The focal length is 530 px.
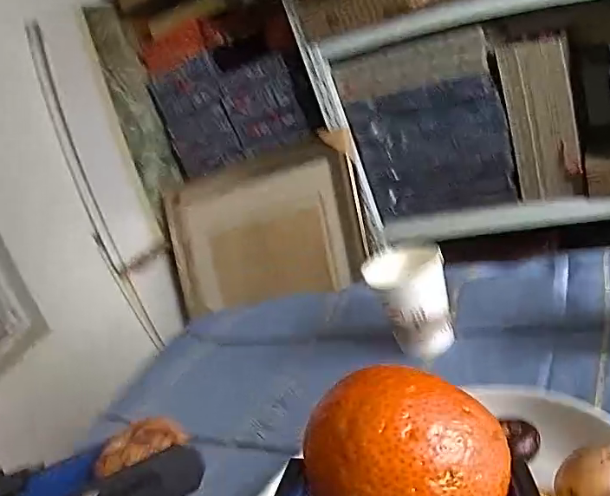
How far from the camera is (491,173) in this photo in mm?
1262

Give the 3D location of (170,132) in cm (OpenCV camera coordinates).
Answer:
(-45.5, -39.1, 172.2)

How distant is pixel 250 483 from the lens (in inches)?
15.74

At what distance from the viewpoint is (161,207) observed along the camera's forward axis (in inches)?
67.17

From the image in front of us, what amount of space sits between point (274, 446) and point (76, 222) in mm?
1243

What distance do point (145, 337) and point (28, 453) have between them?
529 millimetres

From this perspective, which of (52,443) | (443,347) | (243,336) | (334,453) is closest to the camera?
(334,453)

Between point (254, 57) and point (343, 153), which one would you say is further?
point (254, 57)

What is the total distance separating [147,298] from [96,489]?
1.56 meters

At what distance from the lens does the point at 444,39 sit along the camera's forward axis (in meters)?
1.19

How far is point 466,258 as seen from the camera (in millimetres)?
1398

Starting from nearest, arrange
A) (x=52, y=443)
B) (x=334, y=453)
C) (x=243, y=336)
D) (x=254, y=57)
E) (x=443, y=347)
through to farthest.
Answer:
(x=334, y=453) < (x=443, y=347) < (x=243, y=336) < (x=52, y=443) < (x=254, y=57)

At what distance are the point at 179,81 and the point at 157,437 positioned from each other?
1.60m

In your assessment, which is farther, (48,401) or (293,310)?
(48,401)

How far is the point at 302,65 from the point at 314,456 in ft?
4.68

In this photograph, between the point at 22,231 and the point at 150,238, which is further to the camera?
the point at 150,238

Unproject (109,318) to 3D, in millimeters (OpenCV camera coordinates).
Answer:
(-590, 189, 1518)

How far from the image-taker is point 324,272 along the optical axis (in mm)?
1407

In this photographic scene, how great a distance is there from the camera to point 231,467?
16.85 inches

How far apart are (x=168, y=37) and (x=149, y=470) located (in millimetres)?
1674

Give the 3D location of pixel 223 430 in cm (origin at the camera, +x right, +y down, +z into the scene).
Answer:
(-8.1, 16.9, 48.5)

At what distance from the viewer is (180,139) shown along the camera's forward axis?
1716 mm

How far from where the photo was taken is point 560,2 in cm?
99.1
